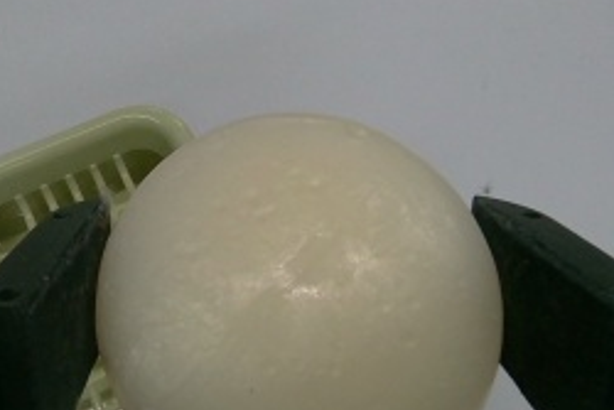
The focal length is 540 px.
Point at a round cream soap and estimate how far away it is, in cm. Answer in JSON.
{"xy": [300, 298], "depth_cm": 7.3}
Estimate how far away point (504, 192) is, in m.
0.200
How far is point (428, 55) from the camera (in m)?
0.230
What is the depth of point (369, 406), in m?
0.071
